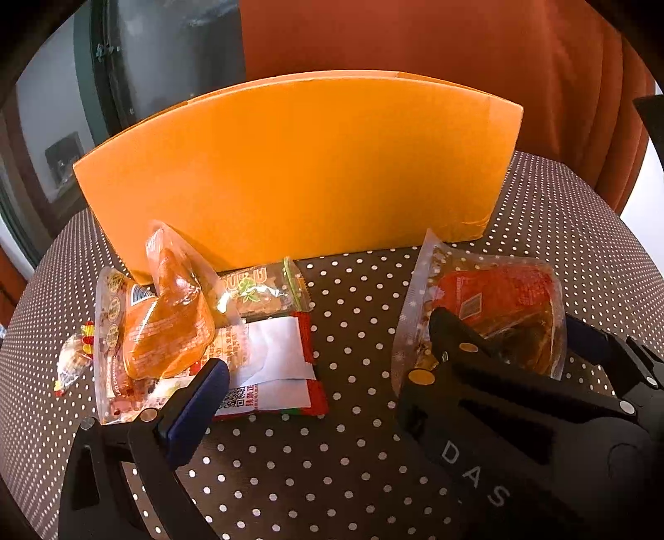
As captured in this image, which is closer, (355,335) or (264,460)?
(264,460)

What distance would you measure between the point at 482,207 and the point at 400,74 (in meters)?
0.224

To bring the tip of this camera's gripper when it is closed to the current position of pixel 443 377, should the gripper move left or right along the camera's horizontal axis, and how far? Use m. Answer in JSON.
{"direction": "right", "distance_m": 0.032}

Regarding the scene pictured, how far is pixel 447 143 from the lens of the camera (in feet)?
0.338

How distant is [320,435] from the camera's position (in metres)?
0.098

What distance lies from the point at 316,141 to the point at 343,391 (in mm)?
113

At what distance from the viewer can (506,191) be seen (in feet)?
0.757

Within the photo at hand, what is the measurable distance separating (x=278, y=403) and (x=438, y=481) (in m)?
0.079

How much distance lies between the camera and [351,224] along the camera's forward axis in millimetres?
139

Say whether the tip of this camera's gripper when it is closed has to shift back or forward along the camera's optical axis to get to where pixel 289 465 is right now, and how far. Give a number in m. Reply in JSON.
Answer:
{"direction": "back", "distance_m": 0.042}

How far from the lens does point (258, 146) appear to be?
9.6cm

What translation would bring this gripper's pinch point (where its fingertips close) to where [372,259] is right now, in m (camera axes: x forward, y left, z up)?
(0.032, -0.024, 0.052)

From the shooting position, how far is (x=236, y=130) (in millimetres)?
87

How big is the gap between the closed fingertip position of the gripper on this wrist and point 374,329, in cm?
2.4

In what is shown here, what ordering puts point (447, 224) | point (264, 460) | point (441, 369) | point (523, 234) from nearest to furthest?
1. point (441, 369)
2. point (264, 460)
3. point (447, 224)
4. point (523, 234)

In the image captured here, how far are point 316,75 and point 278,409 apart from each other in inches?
13.34

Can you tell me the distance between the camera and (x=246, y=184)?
4.31 inches

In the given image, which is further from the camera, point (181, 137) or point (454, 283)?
point (454, 283)

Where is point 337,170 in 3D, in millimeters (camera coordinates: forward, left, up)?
(111, -1, 55)

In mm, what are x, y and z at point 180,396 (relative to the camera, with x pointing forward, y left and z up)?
(73, 55, -39)

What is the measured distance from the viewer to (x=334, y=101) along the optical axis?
84mm

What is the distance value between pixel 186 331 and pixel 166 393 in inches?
1.38

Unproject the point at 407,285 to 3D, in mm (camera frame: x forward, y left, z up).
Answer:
(148, -43, 1)

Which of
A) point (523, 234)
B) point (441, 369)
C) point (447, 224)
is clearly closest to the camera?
point (441, 369)

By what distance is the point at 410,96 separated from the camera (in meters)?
0.084

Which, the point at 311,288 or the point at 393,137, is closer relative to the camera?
the point at 393,137

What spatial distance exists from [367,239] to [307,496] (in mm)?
139
